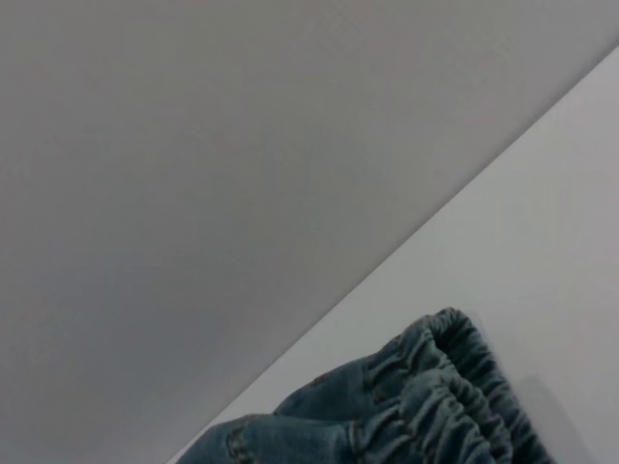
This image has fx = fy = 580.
The depth of the spot at pixel (x=70, y=319) is 36 cm.
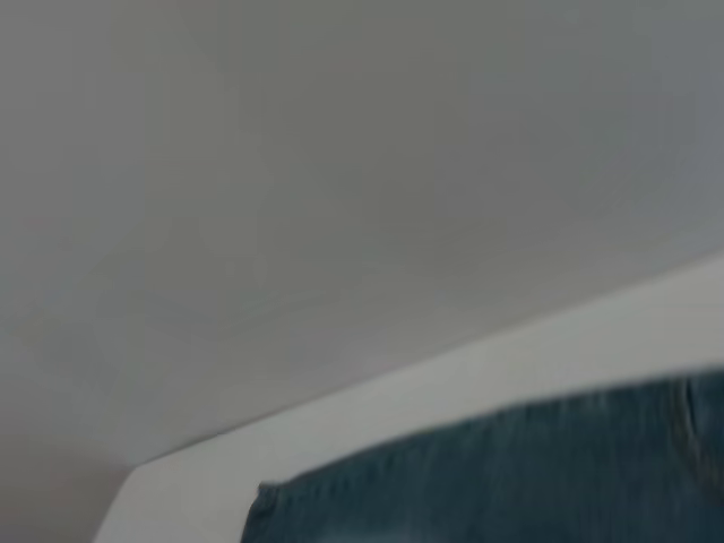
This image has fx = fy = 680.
The depth of the shorts seen at (x=508, y=476) is 38 cm.
